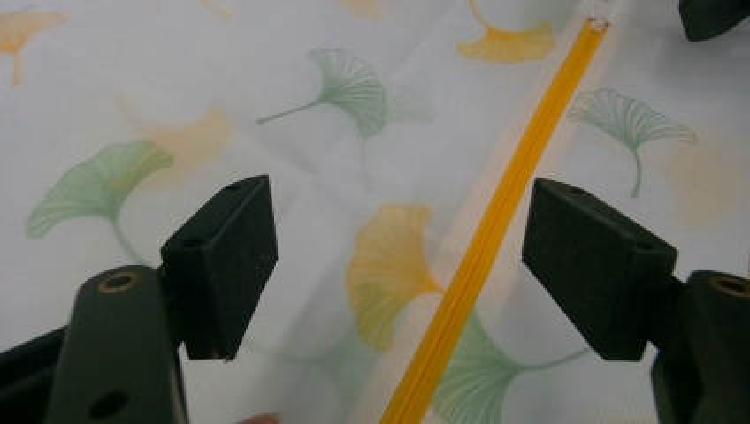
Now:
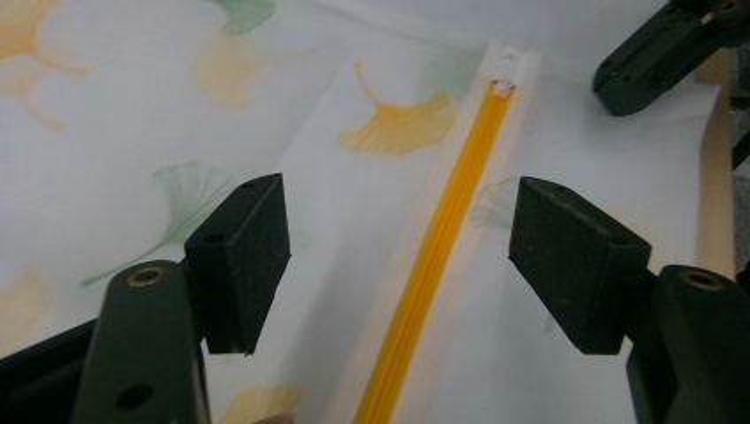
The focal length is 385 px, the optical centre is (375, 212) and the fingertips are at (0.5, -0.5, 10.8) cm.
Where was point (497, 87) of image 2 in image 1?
[594, 23]
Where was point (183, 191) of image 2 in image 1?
[333, 68]
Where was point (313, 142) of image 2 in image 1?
[435, 49]
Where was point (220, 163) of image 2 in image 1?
[360, 54]
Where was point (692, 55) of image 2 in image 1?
out of view
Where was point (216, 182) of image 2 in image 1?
[358, 66]
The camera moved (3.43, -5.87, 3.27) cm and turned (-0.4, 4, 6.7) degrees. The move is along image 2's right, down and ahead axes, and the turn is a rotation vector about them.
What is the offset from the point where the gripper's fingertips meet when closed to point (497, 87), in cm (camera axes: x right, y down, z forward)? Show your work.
Match in image 1: (594, 23)
Lens distortion: small
Without the rotation = (594, 23) rotated by (0.4, -4, -6.7) degrees = (538, 4)
Parallax in y = 4 − 87 = -83 px
Pixels from centre = 4 − 212 = -208 px
Depth = (focal length × move down − pixels from centre × move ahead) / parallax = (385 × (-5.87) − (-208) × 3.27) / (-83) = (-2259.95 − (-680.16)) / (-83) = -1579.79 / (-83) = 19.0 cm
Right of the camera = (x − centre x) × depth / focal length = (497 − 375) × 19.0 / 385 = 6.0 cm
Down from the camera = (y − centre y) × depth / focal length = (87 − 212) × 19.0 / 385 = -6.2 cm
Offset = (right, down, depth) − fingertips = (6.0, -6.2, 19.0) − (0.5, -0.5, 10.8) = (5.5, -5.7, 8.2) cm
Between the fingers? no
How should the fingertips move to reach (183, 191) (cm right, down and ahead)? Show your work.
Match in image 1: (333, 68)
Lens distortion: small
Without the rotation = (333, 68) rotated by (0.4, -4, -6.7) degrees = (288, 71)
Parallax in y = 71 − 191 = -120 px
Pixels from centre = 71 − 212 = -141 px
Depth = (focal length × move down − pixels from centre × move ahead) / parallax = (385 × (-5.87) − (-141) × 3.27) / (-120) = (-2259.95 − (-461.07)) / (-120) = -1798.88 / (-120) = 15.0 cm
Right of the camera = (x − centre x) × depth / focal length = (183 − 375) × 15.0 / 385 = -7.5 cm
Down from the camera = (y − centre y) × depth / focal length = (191 − 212) × 15.0 / 385 = -0.8 cm
Offset = (right, down, depth) − fingertips = (-7.5, -0.8, 15.0) − (0.5, -0.5, 10.8) = (-8.0, -0.3, 4.2) cm
Between the fingers? no
